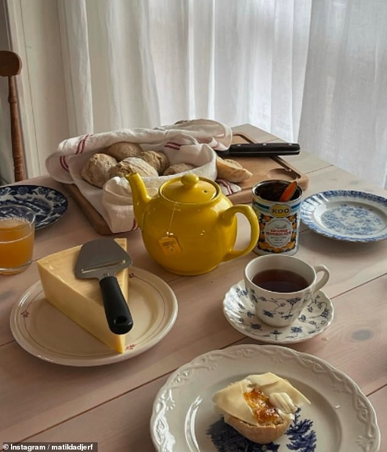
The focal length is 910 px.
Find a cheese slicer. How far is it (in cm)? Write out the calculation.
Pixel: (105, 272)
Edge pixels: (94, 240), (124, 333)
Span in pixels = √((124 - 94)² + (333 - 240)²) = 98 px
True span ≈ 13.4 cm
Depth = focal length × true span / span in pixels = 910 × 13.4 / 98 = 124.4 cm
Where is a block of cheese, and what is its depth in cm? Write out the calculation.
Pixel: (80, 294)
Edge pixels: (49, 256), (124, 346)
Span in pixels = √((124 - 49)² + (346 - 256)²) = 117 px
True span ≈ 15.7 cm
Depth = focal length × true span / span in pixels = 910 × 15.7 / 117 = 122.1 cm
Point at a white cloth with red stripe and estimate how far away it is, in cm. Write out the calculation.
Pixel: (155, 139)
Edge pixels: (55, 179), (231, 141)
Span in pixels = √((231 - 55)² + (179 - 141)²) = 180 px
True span ≈ 31.5 cm
Depth = focal length × true span / span in pixels = 910 × 31.5 / 180 = 159.2 cm
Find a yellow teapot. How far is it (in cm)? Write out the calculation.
Pixel: (189, 224)
Edge pixels: (133, 202), (251, 248)
Span in pixels = √((251 - 133)² + (248 - 202)²) = 127 px
True span ≈ 18.3 cm
Depth = focal length × true span / span in pixels = 910 × 18.3 / 127 = 131.1 cm
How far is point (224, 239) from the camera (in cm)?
131.3
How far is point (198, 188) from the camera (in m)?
1.319
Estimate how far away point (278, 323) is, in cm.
120.7
